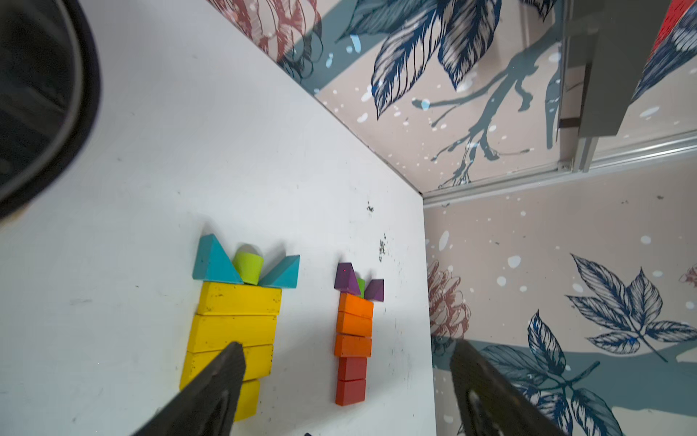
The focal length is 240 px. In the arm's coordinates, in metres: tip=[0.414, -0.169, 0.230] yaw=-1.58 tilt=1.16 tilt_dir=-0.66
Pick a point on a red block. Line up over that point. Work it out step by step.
Red block: pixel (349, 389)
Where the gripper would land: (149, 327)
Gap right in the image ≈ 0.278 m
Gap up in the image ≈ -0.099 m
Image right, in the arm's axes = (cos(yaw), sin(yaw)) = (cos(-1.58), sin(-1.58)) = (-0.009, -1.000)
Image up, in the arm's axes = (-sin(yaw), cos(yaw)) = (1.000, -0.009)
Move = gap right · image right + gap up · image up = 0.278 · (-0.009, -1.000) + (-0.099) · (1.000, -0.009) = (-0.102, -0.277) m
New position = tip + move = (0.414, -0.169) + (-0.102, -0.277) = (0.312, -0.446) m
Distance to move = √((-0.102)² + (-0.277)²) = 0.295 m
Already lined up (within 0.02 m)? 0.295 ≥ 0.02, so no
